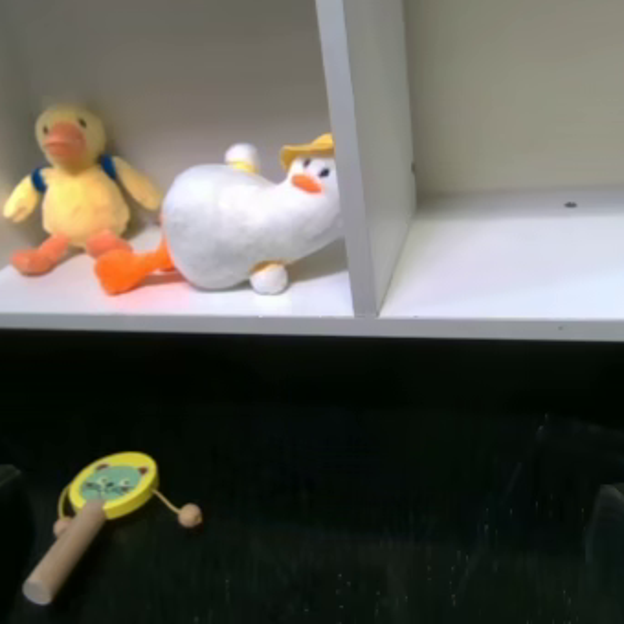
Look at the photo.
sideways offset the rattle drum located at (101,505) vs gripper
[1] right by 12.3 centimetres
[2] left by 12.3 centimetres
2

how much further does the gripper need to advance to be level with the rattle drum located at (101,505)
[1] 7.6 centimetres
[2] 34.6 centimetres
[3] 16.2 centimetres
3

